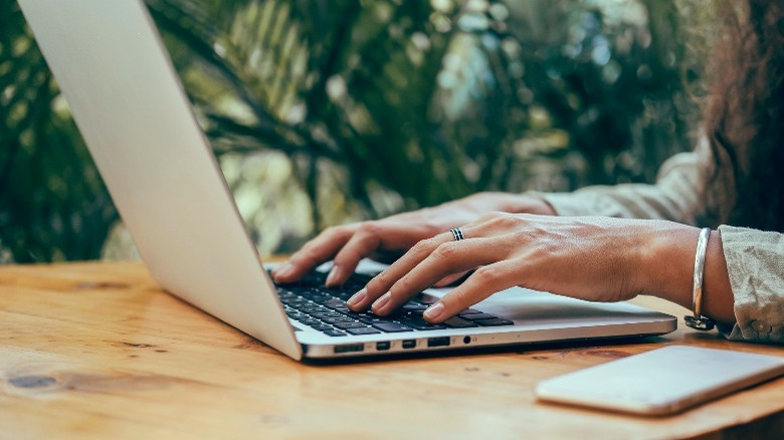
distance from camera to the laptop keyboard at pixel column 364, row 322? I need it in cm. about 82.0 cm
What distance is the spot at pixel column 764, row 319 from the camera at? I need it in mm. about 839 mm
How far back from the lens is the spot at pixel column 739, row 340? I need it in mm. about 855 mm
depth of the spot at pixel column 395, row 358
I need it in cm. about 77.8 cm
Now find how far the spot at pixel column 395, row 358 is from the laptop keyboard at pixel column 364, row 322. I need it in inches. about 1.9 in
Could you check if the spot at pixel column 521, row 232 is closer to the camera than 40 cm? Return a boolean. false
